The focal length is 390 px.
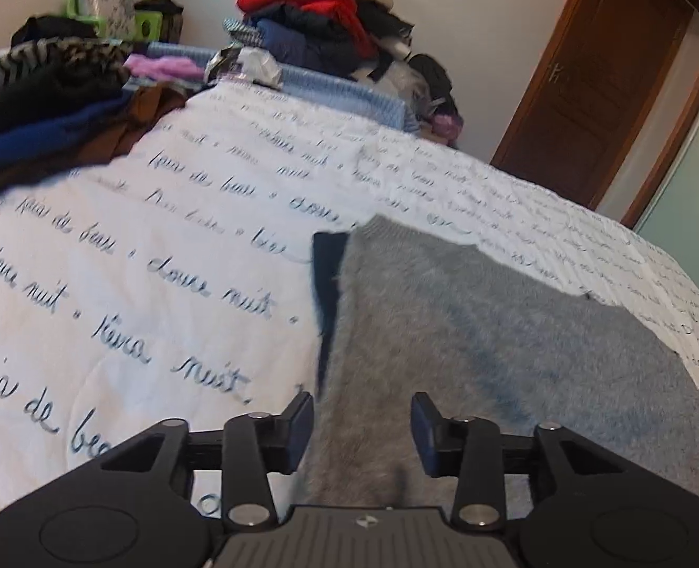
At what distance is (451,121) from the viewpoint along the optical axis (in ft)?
6.744

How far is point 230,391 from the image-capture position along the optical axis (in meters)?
0.196

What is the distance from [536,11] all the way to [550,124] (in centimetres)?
79.3

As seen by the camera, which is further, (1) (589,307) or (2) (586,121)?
(2) (586,121)

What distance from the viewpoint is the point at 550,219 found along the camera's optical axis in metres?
0.587

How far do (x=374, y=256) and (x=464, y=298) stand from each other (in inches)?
3.17

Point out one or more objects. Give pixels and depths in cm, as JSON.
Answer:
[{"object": "narrow dark navy strip", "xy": [326, 283], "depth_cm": 27.6}, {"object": "grey knitted garment", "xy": [475, 325], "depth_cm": 27.8}, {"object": "bed", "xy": [108, 272], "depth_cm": 22.7}]

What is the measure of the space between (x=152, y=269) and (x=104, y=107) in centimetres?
25.7

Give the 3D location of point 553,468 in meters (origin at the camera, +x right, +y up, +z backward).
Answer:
(0.042, -0.038, -0.066)

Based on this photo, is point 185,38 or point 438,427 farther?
point 185,38

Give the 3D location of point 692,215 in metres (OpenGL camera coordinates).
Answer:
(1.322, 0.298, -1.066)

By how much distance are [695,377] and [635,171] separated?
8.149ft

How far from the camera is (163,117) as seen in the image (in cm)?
42.6

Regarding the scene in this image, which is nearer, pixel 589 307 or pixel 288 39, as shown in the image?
pixel 589 307

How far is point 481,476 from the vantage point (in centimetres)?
6.9

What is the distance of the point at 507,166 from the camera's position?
7.945 ft

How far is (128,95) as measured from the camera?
40.1cm

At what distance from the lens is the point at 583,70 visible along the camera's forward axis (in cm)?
193.5
